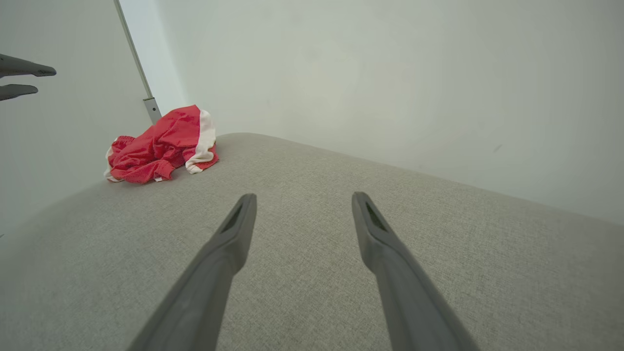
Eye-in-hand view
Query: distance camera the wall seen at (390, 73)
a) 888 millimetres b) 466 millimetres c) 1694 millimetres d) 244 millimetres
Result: b)
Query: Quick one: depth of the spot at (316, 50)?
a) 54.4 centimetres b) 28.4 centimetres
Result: a)
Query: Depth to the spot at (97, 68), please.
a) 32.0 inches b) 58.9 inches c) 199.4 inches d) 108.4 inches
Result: a)
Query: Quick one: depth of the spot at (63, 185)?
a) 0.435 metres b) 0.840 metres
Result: b)
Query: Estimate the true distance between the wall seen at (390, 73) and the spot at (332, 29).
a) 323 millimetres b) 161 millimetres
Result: b)
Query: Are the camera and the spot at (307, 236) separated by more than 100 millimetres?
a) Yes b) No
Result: a)
